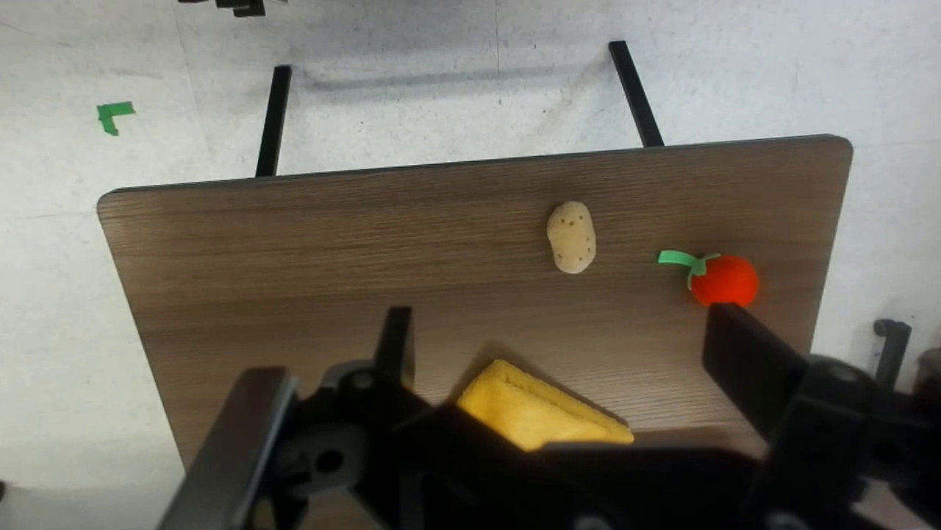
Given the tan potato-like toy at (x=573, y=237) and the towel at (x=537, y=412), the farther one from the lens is the towel.
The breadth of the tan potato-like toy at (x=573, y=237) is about 3.8 centimetres.
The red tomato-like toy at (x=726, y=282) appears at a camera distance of 44.9 centimetres.
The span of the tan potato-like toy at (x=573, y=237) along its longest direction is 5.9 centimetres.
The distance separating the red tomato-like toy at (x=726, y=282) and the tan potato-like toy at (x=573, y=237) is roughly 13.7 centimetres.
